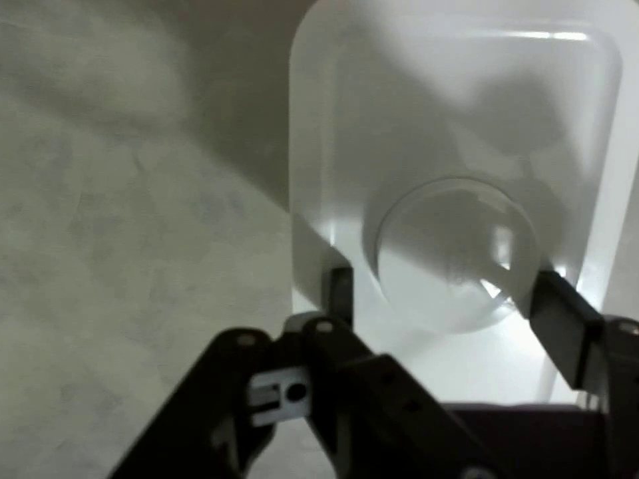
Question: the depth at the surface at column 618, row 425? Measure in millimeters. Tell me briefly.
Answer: Around 77mm.

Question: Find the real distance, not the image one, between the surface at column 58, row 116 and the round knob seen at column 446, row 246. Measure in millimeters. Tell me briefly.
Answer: 276mm or so.

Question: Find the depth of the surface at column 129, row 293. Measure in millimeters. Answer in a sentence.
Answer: It's 367mm away.

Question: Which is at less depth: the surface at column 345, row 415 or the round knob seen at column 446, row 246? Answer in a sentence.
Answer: The surface at column 345, row 415 is nearer the lens.

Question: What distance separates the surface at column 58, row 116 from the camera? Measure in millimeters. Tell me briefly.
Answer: Approximately 322mm.

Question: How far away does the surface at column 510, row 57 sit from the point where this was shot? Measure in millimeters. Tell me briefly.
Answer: Roughly 139mm.

